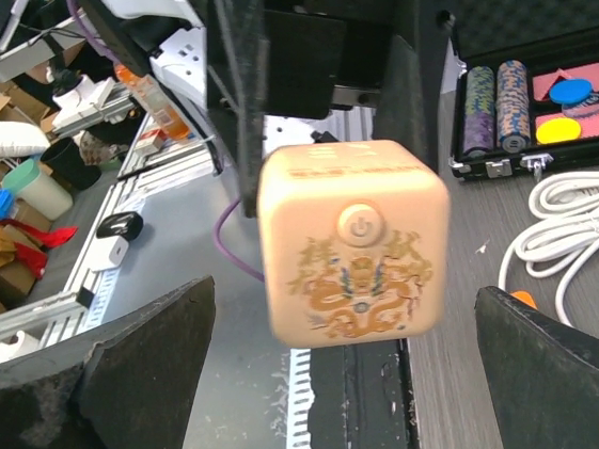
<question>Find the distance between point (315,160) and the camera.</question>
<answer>About 15.0cm</answer>
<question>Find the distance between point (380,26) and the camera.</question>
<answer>About 20.7cm</answer>
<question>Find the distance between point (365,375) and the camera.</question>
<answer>About 47.2cm</answer>
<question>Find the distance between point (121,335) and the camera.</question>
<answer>About 10.0cm</answer>
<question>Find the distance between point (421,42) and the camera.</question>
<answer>About 17.7cm</answer>
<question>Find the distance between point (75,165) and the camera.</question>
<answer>About 306.8cm</answer>
